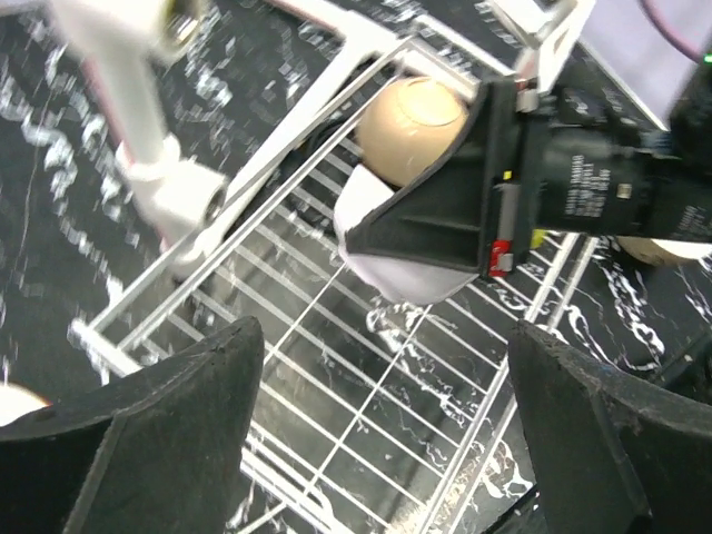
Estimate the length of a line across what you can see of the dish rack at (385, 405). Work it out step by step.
True size ~ 31.2 cm
Edge pixels: (273, 191), (498, 444)
Size in the image = sqrt((498 - 273)**2 + (444 - 191)**2) = 339 px
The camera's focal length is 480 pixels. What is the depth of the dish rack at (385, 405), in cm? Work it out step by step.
Distance = focal length * true size / size in the image = 480 * 31.2 / 339 = 44.2 cm
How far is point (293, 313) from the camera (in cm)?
44.8
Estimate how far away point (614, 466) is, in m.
0.08
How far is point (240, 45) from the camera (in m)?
0.57
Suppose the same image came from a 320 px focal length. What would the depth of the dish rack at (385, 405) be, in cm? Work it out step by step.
Distance = focal length * true size / size in the image = 320 * 31.2 / 339 = 29.5 cm
